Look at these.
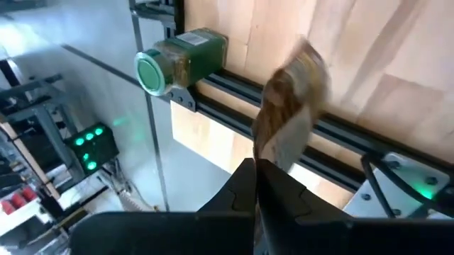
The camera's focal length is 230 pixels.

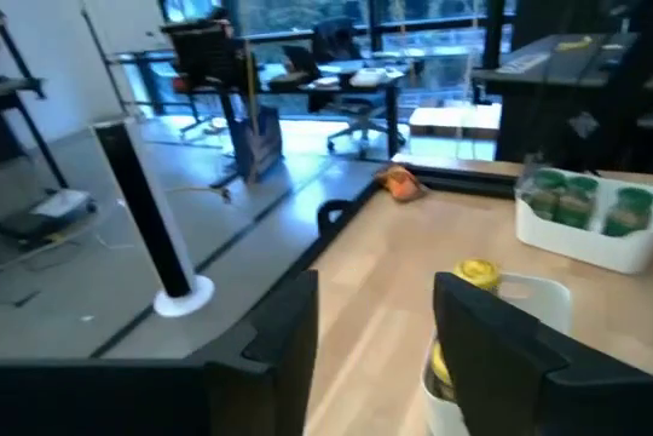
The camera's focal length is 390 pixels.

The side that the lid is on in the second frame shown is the right.
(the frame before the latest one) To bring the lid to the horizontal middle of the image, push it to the right.
